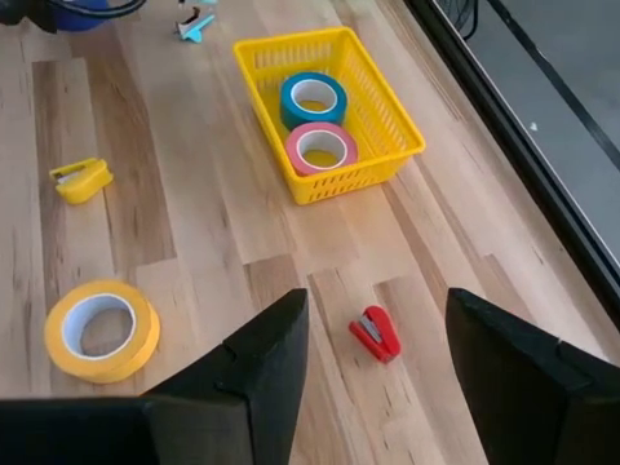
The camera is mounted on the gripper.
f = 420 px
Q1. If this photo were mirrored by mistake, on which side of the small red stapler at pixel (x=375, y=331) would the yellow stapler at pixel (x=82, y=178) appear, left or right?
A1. right

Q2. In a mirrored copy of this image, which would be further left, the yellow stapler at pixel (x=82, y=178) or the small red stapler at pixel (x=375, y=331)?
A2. the small red stapler

